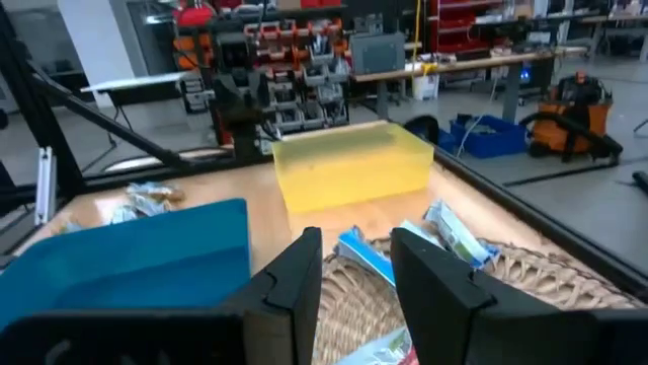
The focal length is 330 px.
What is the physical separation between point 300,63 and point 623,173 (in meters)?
2.416

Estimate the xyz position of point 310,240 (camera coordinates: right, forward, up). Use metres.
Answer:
(-0.004, 0.093, -0.016)

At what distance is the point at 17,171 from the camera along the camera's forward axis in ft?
8.867

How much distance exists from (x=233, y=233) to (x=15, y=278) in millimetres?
228

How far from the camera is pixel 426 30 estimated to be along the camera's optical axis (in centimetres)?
426.0

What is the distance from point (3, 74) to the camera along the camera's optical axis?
57.2cm

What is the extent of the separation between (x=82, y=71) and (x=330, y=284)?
5355 mm

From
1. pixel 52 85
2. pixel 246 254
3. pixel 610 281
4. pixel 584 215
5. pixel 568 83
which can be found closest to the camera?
pixel 610 281

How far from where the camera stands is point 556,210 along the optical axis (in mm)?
1979

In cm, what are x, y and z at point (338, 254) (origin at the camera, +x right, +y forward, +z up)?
(1.6, 39.8, -8.4)

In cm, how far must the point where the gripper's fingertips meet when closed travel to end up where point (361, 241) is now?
27.0

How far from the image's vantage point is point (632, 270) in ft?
1.045

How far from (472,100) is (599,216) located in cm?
233.7

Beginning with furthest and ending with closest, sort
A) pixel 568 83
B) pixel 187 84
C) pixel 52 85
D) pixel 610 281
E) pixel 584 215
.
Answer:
pixel 568 83 → pixel 584 215 → pixel 52 85 → pixel 187 84 → pixel 610 281

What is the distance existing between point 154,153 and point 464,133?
2771mm

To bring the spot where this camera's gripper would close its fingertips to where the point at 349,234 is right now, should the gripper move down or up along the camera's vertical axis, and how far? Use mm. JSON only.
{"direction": "down", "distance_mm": 39}

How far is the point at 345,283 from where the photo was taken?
0.356 meters

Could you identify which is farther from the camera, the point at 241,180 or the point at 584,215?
the point at 584,215

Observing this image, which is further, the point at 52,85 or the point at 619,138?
the point at 619,138

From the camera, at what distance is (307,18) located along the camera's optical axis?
222.1 cm

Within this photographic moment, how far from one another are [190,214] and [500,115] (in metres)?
3.528

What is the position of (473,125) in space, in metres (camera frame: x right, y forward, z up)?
(1.347, 2.981, 0.550)

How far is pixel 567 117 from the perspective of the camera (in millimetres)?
2489

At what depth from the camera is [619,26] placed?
4.504 metres

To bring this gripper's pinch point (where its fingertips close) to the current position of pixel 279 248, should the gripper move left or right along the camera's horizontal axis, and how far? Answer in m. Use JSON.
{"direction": "left", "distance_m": 0.071}

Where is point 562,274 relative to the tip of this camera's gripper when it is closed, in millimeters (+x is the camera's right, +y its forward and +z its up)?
(232, 223, -72)

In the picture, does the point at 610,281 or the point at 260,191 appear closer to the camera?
the point at 610,281
